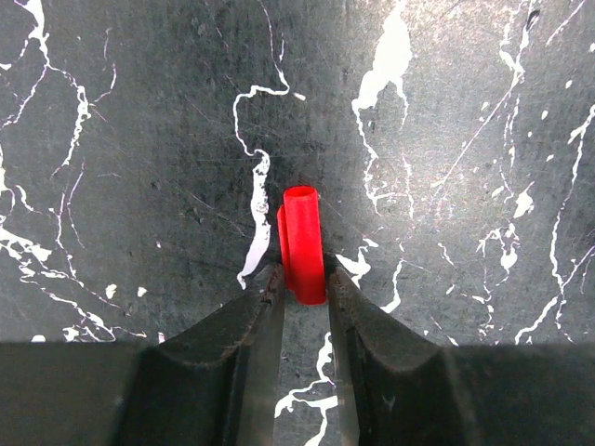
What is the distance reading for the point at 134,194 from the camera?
13.8 cm

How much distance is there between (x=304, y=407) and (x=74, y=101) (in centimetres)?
15.0

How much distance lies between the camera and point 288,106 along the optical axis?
12.4 cm

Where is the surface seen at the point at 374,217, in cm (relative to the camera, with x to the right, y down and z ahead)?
(2.7, -0.2, 13.9)

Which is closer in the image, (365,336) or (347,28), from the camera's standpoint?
(365,336)

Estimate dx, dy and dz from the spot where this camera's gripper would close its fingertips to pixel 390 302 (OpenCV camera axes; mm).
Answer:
(33, 12, 5)

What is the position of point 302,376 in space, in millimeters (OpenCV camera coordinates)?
(2, 66, 171)

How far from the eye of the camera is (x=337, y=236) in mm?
143

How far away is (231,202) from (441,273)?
0.081 metres

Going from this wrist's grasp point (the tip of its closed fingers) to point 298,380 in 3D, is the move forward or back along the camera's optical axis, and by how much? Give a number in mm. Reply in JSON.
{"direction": "forward", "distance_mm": 23}

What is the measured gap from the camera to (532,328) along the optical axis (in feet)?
0.519

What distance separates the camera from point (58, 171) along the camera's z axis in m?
0.135

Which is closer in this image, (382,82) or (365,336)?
(365,336)

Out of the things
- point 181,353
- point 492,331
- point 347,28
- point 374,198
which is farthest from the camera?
point 492,331

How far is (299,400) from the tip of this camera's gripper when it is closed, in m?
0.066

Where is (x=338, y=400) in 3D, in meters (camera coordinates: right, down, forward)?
(0.013, 0.053, 0.120)

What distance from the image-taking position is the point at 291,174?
13.4 cm

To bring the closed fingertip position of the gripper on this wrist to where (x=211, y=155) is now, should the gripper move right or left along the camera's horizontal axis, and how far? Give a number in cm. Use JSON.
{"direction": "left", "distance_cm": 3.0}

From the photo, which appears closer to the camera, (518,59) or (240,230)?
(518,59)

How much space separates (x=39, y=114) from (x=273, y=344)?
0.333 ft

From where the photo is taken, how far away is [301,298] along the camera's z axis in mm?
145

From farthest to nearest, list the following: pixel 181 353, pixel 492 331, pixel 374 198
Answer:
pixel 492 331 → pixel 374 198 → pixel 181 353

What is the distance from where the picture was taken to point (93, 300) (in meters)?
0.157

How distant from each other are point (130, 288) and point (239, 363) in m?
0.106

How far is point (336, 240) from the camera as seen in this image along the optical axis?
0.144 m

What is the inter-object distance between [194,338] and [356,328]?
0.033m

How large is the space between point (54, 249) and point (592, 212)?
193 millimetres
